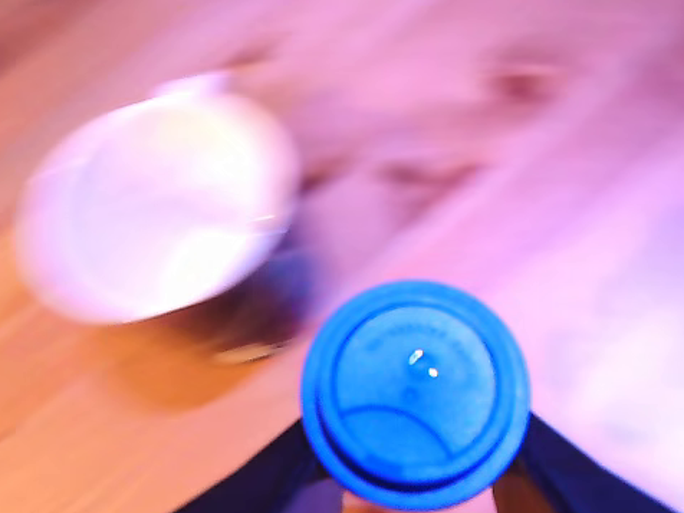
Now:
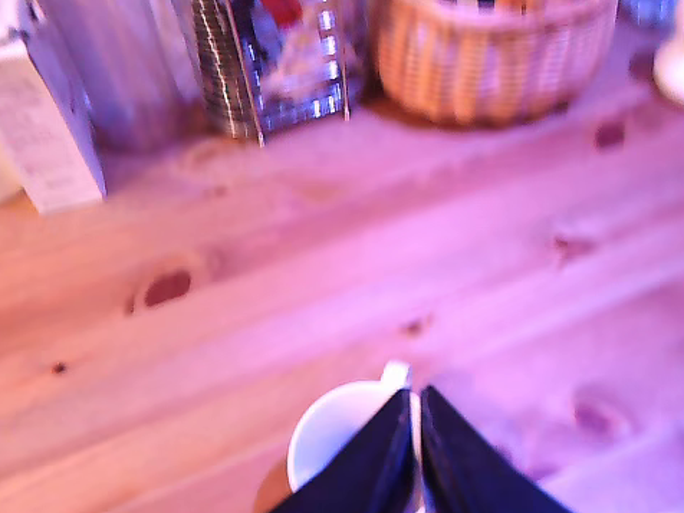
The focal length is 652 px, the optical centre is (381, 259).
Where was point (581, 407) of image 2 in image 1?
[495, 79]
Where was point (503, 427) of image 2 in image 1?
[395, 137]
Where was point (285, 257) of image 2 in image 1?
[62, 28]
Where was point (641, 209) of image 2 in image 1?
out of view
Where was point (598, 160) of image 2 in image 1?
out of view
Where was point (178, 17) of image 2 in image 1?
out of view
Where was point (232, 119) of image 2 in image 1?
out of view
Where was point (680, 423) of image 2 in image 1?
[635, 53]
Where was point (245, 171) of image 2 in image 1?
out of view
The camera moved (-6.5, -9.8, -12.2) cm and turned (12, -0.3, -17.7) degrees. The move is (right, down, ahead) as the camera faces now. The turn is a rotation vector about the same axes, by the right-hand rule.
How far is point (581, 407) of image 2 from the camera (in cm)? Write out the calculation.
Same point in image 1: (495, 79)
Lens distortion: small
Without the rotation = (495, 79) rotated by (-12, 0.3, 17.7) degrees = (523, 260)
Shift in y = 260 - 407 = -147 px
Pixels from centre = 260 - 259 = 1 px
Depth = (focal length * move down - pixels from centre * move ahead) / shift = (652 * (-9.8) - 1 * (-12.2)) / (-147) = (-6389.6 - (-12.2)) / (-147) = -6377.4 / (-147) = 43.4 cm
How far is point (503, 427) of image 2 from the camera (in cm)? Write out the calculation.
Same point in image 1: (395, 137)
Lens distortion: small
Without the rotation = (395, 137) rotated by (-12, 0.3, 17.7) degrees = (413, 283)
Shift in y = 283 - 427 = -144 px
Pixels from centre = 283 - 259 = 24 px
Depth = (focal length * move down - pixels from centre * move ahead) / shift = (652 * (-9.8) - 24 * (-12.2)) / (-144) = (-6389.6 - (-292.8)) / (-144) = -6096.8 / (-144) = 42.3 cm
